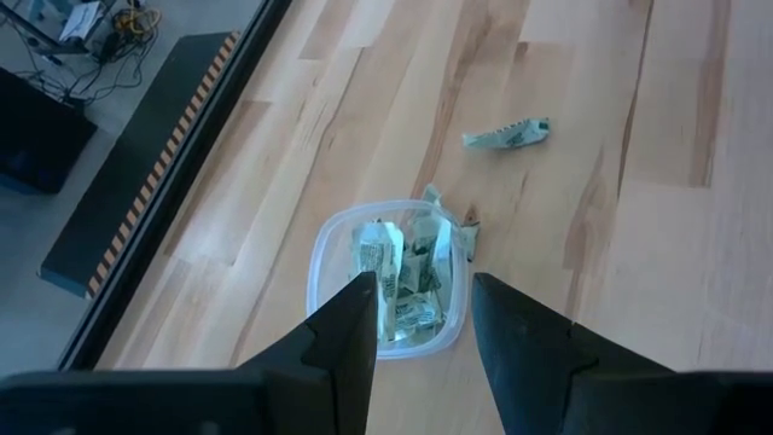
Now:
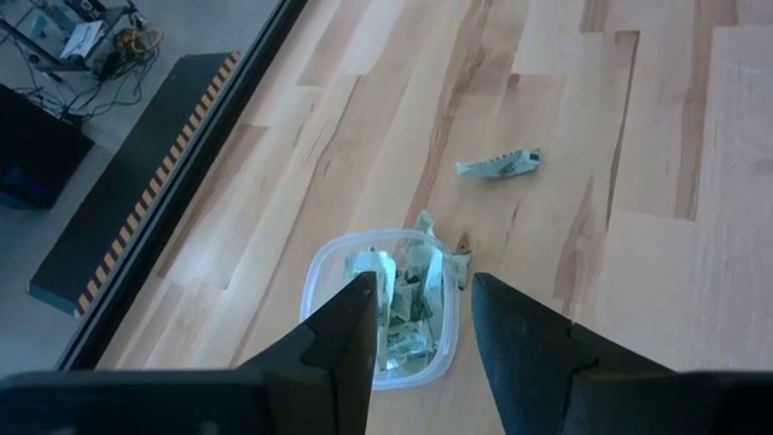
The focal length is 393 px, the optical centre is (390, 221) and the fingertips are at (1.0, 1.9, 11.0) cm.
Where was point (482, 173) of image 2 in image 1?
[489, 144]
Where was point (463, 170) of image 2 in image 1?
[470, 142]
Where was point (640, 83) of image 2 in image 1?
[655, 49]
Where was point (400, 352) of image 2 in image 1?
[408, 323]
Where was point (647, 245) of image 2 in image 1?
[660, 214]
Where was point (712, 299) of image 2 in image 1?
[726, 265]
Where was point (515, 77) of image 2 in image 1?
[523, 46]
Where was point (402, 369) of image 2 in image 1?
[410, 340]
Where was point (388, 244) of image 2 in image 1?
[395, 215]
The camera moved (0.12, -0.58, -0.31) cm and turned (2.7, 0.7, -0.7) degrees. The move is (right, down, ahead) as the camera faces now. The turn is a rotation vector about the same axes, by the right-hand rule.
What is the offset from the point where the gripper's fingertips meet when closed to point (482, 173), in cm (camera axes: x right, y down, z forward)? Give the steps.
Match in image 1: (489, 144)
Lens distortion: small
Corrected for the turn = (489, 144) rotated by (-2.7, -0.7, 0.7) degrees = (484, 164)
Disparity in y = 164 - 173 = -9 px, too small to triangulate
Depth by eye: about 27.4 cm
Right of the camera = (x - centre x) * depth / focal length = (482 - 390) * 27.4 / 393 = 6.4 cm
Down from the camera = (y - centre y) * depth / focal length = (173 - 221) * 27.4 / 393 = -3.3 cm
Offset = (right, down, depth) - fingertips = (6.4, -3.3, 27.4) - (1.0, 1.9, 11.0) = (5.4, -5.2, 16.4) cm
Is that point where the fingertips would close? no
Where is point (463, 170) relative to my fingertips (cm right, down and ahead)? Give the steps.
Match in image 1: (470, 142)
Lens distortion: small
Corrected for the turn = (470, 142) rotated by (-2.7, -0.7, 0.7) degrees = (465, 162)
Disparity in y = 162 - 170 = -8 px, too small to triangulate
Depth by eye: about 27.8 cm
Right of the camera = (x - centre x) * depth / focal length = (463 - 390) * 27.8 / 393 = 5.2 cm
Down from the camera = (y - centre y) * depth / focal length = (170 - 221) * 27.8 / 393 = -3.6 cm
Offset = (right, down, depth) - fingertips = (5.2, -3.6, 27.8) - (1.0, 1.9, 11.0) = (4.2, -5.5, 16.8) cm
Is that point where the fingertips would close? no
